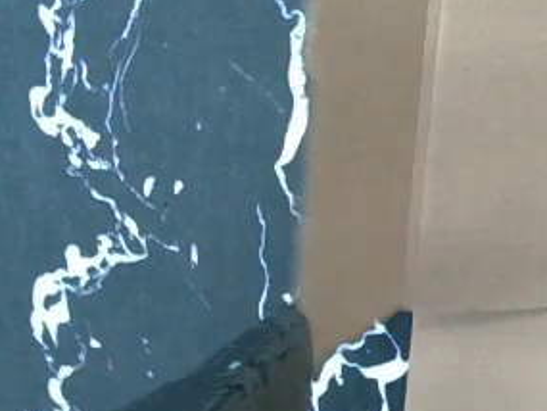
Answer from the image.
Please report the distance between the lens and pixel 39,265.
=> 33.0 cm
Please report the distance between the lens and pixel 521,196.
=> 23.7 cm
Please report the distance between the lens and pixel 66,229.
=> 32.1 cm
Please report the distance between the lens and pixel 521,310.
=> 24.1 cm
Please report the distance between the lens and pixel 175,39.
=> 28.7 cm
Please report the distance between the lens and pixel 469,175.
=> 24.4 cm
